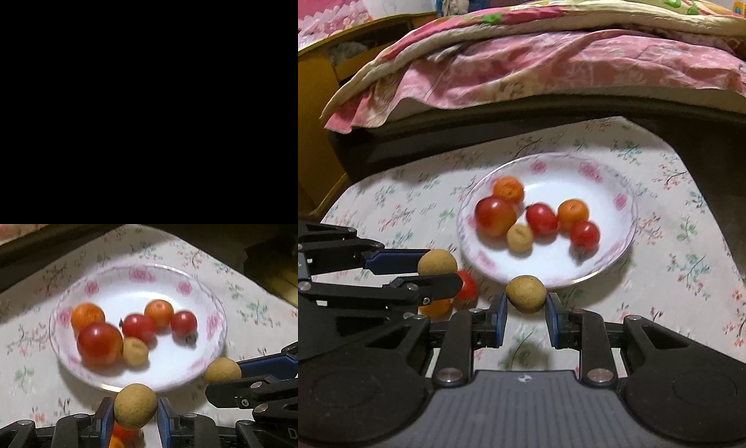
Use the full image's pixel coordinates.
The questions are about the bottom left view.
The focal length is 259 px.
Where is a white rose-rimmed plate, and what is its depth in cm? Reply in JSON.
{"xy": [213, 322], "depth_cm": 26.8}
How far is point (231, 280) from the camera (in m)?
0.35
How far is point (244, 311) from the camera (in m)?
0.32
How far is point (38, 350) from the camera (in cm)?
27.3
